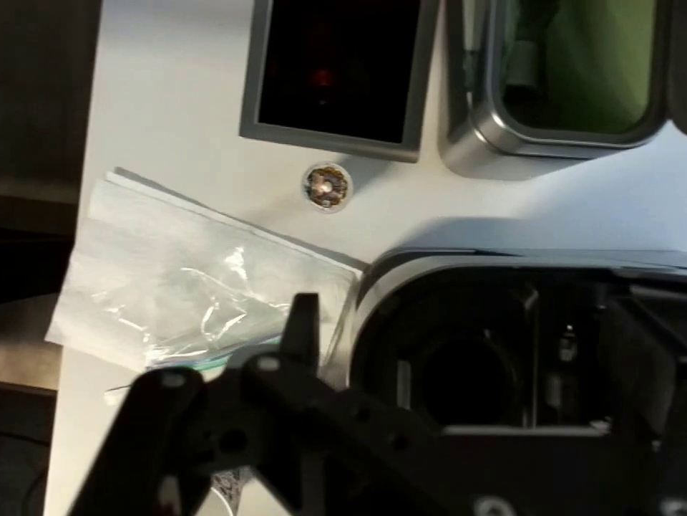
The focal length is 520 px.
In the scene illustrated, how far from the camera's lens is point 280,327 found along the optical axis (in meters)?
0.553

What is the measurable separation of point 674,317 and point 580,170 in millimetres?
419

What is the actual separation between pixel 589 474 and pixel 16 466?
181.1cm

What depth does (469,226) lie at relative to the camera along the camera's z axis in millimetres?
557

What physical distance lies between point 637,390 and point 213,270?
1.558 feet

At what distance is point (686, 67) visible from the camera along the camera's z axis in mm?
316

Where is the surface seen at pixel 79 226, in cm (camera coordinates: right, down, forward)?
(-27.8, -3.4, 56.7)

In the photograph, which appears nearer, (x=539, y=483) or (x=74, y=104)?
(x=539, y=483)

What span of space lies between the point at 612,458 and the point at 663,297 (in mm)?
124

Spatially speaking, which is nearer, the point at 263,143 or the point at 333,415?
the point at 333,415

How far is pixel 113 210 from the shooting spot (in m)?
0.563

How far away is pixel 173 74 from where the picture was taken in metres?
0.559

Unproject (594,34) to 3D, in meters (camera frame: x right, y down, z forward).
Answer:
(0.193, -0.172, 0.398)

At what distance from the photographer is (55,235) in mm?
1511

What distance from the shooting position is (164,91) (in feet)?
1.837

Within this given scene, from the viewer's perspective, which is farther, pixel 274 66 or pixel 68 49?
pixel 68 49

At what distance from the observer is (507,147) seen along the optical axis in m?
0.367

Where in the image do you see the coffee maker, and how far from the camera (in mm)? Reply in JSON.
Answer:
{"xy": [394, 314], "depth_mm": 263}
